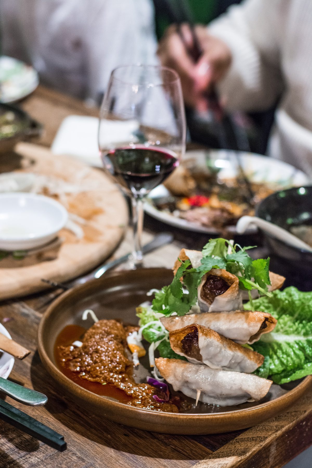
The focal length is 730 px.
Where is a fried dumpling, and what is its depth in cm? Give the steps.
Location: (228, 323)
Edge pixels: (160, 320), (274, 326)
Span in the image = √((274 − 160)² + (326 − 320)²) = 114 px
Actual span ≈ 9.0 cm
Depth = focal length × actual span / span in the image = 730 × 9.0 / 114 = 57.6 cm
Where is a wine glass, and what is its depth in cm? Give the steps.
Location: (142, 134)
Edge pixels: (135, 266), (146, 65)
Span in the image = √((146 − 135)² + (266 − 65)²) = 201 px
Actual span ≈ 19.6 cm
Depth = focal length × actual span / span in the image = 730 × 19.6 / 201 = 71.2 cm
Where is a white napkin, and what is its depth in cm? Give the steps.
Location: (86, 137)
Edge pixels: (52, 143), (138, 128)
Span in the image = √((138 − 52)² + (143 − 128)²) = 87 px
Actual span ≈ 12.3 cm
Depth = focal length × actual span / span in the image = 730 × 12.3 / 87 = 103.2 cm
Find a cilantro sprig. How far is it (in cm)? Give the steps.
Location: (211, 261)
Edge pixels: (153, 300), (269, 258)
Span in the image = √((269 − 153)² + (300 − 258)²) = 123 px
Actual span ≈ 9.8 cm
Depth = focal length × actual span / span in the image = 730 × 9.8 / 123 = 58.2 cm
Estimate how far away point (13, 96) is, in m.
1.225
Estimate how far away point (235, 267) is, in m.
0.583
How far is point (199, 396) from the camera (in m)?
0.575
